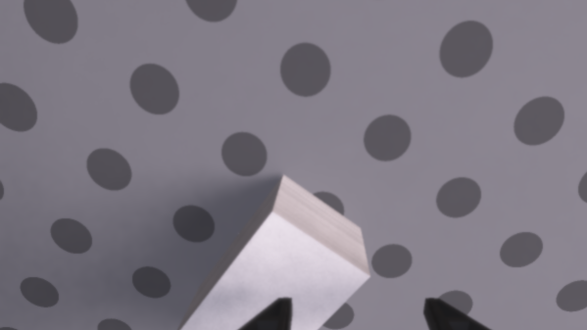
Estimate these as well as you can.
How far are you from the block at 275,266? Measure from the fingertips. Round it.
0.03 m
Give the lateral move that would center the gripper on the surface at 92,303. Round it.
Left by 0.11 m
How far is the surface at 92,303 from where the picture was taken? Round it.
0.16 m
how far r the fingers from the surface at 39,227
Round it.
0.13 m
